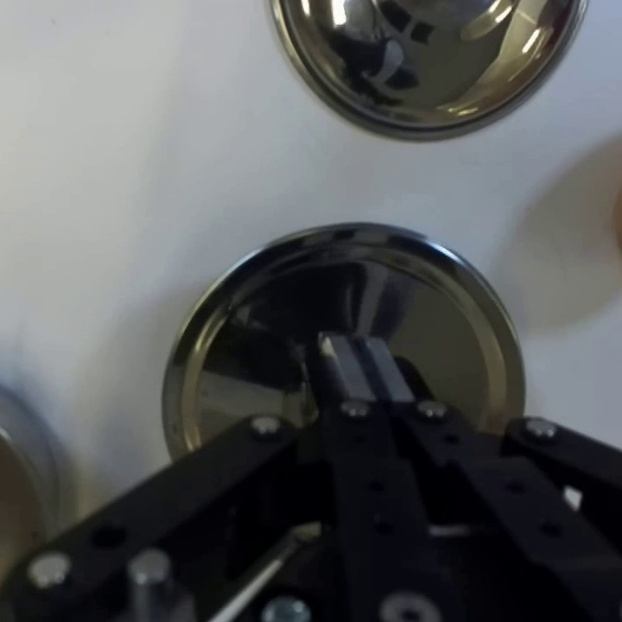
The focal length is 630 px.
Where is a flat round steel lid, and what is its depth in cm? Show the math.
Position in the image: (447, 306)
Opposite edges: (171, 350), (510, 318)
Size in pixels = sqrt((510 - 171)^2 + (350 - 318)^2) = 341 px
Actual size: about 9.6 cm
Distance from the camera = focal length * actual size / size in pixels = 630 * 9.6 / 341 = 17.7 cm
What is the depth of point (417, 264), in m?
0.18
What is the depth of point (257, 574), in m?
0.12
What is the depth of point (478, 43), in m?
0.18
